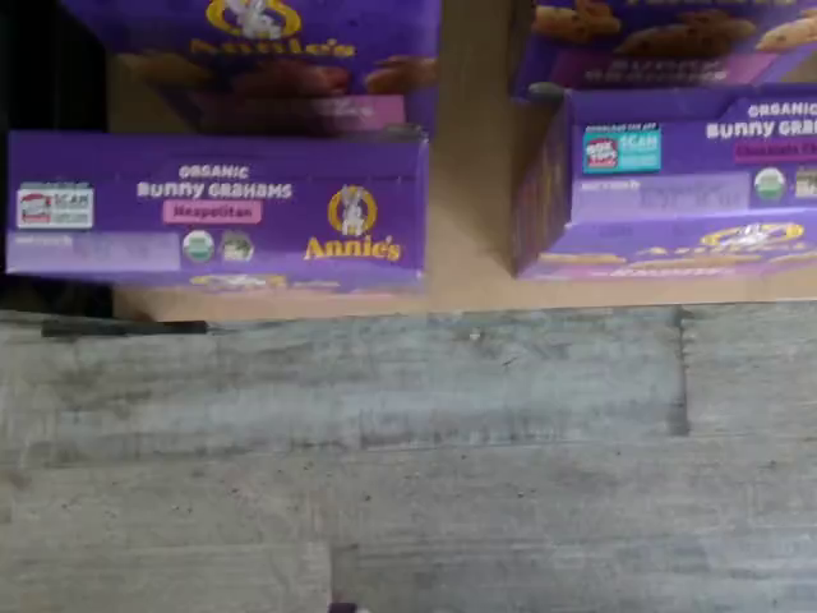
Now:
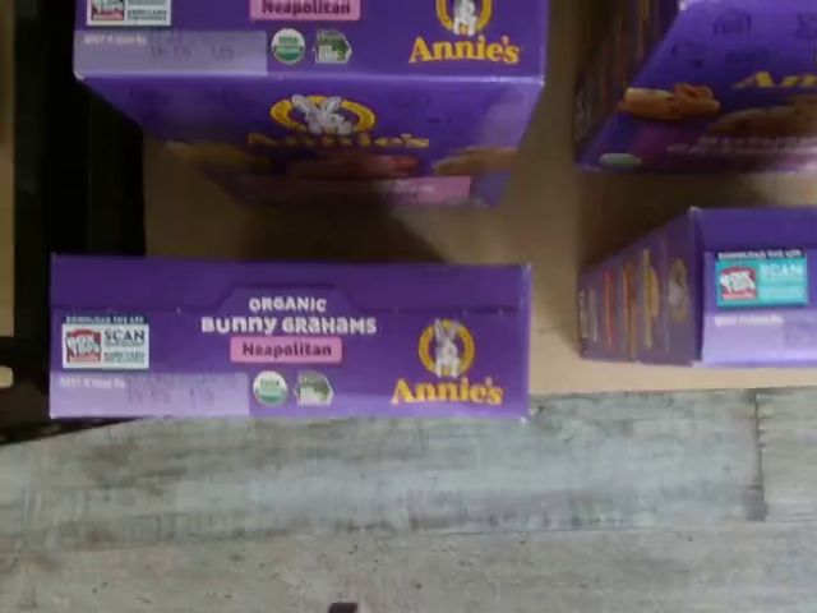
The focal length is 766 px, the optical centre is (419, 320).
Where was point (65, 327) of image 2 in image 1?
[20, 192]
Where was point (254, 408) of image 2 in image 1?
[185, 264]
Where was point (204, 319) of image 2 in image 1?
[140, 185]
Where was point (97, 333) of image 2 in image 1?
[48, 197]
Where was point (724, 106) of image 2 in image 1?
[625, 26]
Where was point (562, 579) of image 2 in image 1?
[501, 490]
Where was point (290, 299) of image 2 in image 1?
[216, 167]
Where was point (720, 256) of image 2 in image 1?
[587, 128]
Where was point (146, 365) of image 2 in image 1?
[89, 225]
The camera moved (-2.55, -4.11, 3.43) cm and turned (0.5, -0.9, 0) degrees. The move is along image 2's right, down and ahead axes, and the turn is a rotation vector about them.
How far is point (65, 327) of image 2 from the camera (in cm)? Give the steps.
Match in image 1: (20, 192)
Lens distortion: small
Corrected for the turn = (20, 192) rotated by (-0.5, 0.9, 0) degrees = (36, 200)
Disparity in y = 200 − 327 = -127 px
Pixels from centre = 200 − 320 = -120 px
Depth = (focal length × move down − pixels from centre × move ahead) / disparity = (766 × (-4.11) − (-120) × 3.43) / (-127) = (-3148.26 − (-411.6)) / (-127) = -2736.66 / (-127) = 21.5 cm
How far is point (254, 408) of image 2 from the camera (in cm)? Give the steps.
Match in image 1: (185, 264)
Lens distortion: small
Corrected for the turn = (185, 264) rotated by (-0.5, 0.9, 0) degrees = (198, 271)
Disparity in y = 271 − 408 = -137 px
Pixels from centre = 271 − 320 = -49 px
Depth = (focal length × move down − pixels from centre × move ahead) / disparity = (766 × (-4.11) − (-49) × 3.43) / (-137) = (-3148.26 − (-168.07)) / (-137) = -2980.19 / (-137) = 21.8 cm
